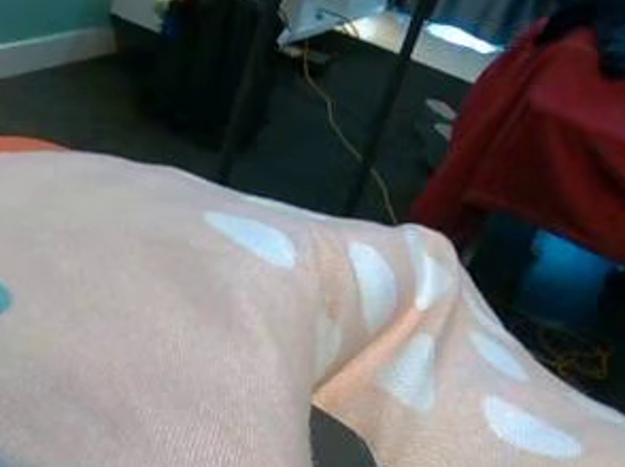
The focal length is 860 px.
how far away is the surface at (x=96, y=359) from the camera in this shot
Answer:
2.6 inches.
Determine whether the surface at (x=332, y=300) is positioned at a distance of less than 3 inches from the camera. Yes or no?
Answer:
No.
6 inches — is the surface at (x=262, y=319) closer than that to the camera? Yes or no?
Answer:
Yes.
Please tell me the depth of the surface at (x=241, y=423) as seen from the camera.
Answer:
2.5 inches.
